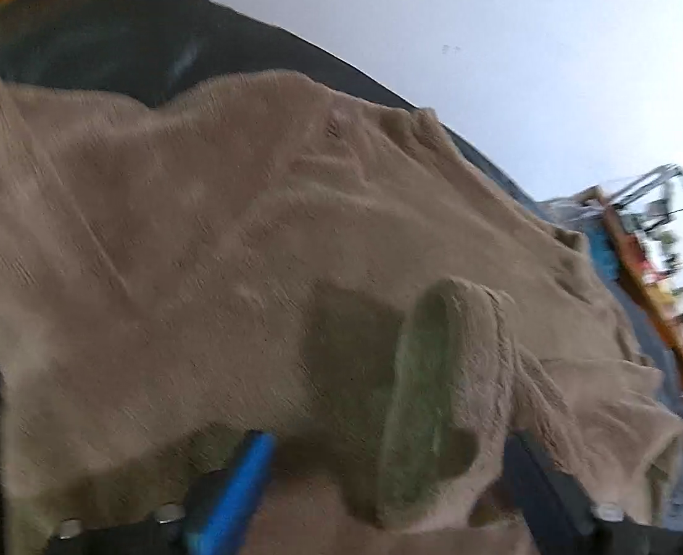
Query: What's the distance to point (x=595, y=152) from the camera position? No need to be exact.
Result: 1344 millimetres
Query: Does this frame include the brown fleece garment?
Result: yes
